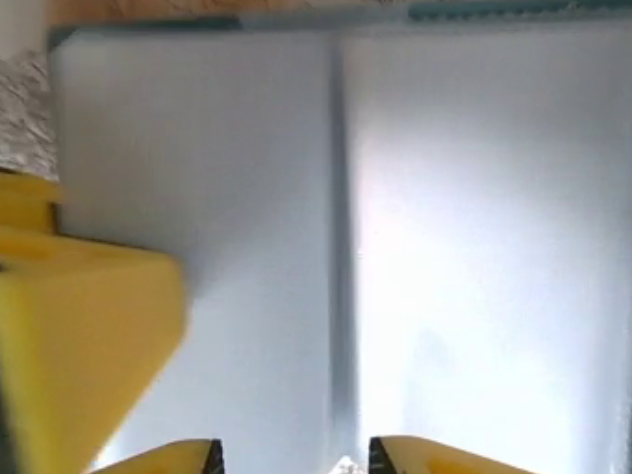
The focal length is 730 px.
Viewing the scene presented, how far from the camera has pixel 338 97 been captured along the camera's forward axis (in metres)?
0.14

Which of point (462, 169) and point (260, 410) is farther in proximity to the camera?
point (260, 410)

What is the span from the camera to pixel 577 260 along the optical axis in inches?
5.11

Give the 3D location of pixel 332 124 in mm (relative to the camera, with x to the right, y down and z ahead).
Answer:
(3, -22, 142)

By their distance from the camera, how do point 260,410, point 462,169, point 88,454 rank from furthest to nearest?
point 260,410
point 462,169
point 88,454

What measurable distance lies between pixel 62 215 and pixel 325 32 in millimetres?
61

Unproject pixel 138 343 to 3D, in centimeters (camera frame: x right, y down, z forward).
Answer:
(-2.8, 1.7, 11.4)

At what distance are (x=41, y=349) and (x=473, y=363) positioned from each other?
0.272ft

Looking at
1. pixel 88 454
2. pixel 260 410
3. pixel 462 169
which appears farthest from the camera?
pixel 260 410

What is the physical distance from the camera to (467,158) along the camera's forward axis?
130 millimetres

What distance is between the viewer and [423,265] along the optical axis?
0.464 ft

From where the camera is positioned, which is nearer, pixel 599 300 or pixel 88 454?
pixel 88 454

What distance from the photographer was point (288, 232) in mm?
145

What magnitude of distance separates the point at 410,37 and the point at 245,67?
0.105 feet

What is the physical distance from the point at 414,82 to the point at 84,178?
0.06 meters

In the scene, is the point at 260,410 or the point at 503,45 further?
the point at 260,410

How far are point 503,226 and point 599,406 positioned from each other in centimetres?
3.9

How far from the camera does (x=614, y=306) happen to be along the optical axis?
13.1 cm

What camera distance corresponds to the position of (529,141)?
12.5cm

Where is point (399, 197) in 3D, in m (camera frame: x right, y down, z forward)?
(0.016, -0.008, 0.140)

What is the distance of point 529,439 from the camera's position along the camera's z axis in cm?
14.3

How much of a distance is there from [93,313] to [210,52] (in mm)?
58

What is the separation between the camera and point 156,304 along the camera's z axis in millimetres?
118
